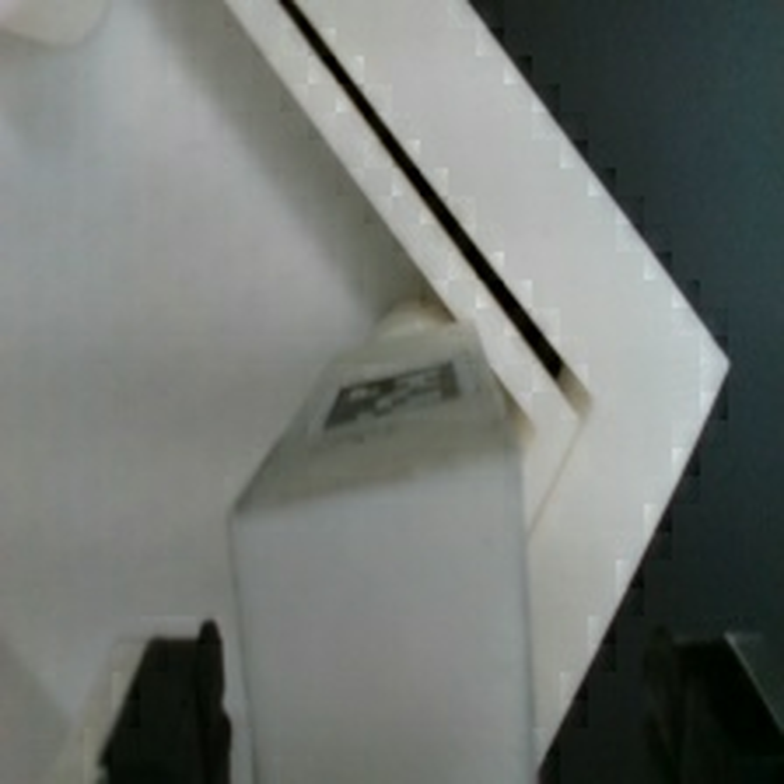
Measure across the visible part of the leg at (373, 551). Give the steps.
Physical size ≈ 3.0 cm
Edges: (236, 558), (523, 545)
Apparent size = √((523 - 236)² + (558 - 545)²) = 287 px
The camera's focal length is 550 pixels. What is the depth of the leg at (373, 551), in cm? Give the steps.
Depth = focal length × physical size / apparent size = 550 × 3.0 / 287 = 5.7 cm
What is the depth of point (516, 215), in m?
0.11
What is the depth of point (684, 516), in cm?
14.8
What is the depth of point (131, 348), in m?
0.15
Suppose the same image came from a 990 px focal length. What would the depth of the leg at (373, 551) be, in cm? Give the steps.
Depth = focal length × physical size / apparent size = 990 × 3.0 / 287 = 10.3 cm
